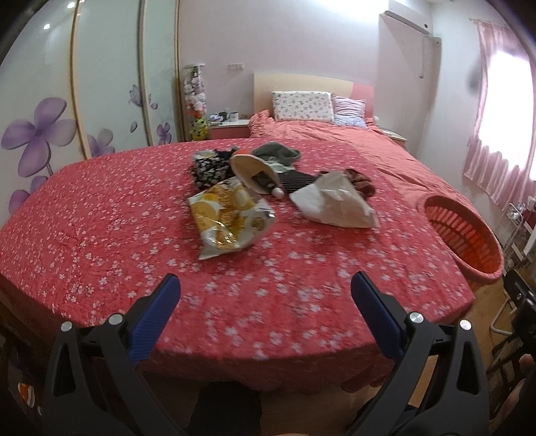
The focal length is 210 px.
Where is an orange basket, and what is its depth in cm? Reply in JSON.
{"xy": [444, 217], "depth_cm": 39.5}
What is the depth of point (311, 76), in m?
1.848
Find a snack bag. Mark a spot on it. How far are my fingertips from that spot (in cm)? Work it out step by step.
Where the fingertips would meet: pixel (266, 273), depth ≈ 13.1 cm
Snack bag: pixel (229, 221), depth ≈ 24.4 cm
Forward = object depth - fingertip depth = 24.4 - 13.1 = 11.3 cm
Right of the fingertips ≈ -4.4 cm
Down from the fingertips ≈ -3.2 cm
Straight-line distance = √(forward² + right² + down²) = √(11.3² + (-4.4)² + (-3.2)²) = 12.5 cm
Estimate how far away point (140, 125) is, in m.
1.253
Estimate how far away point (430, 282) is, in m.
0.187
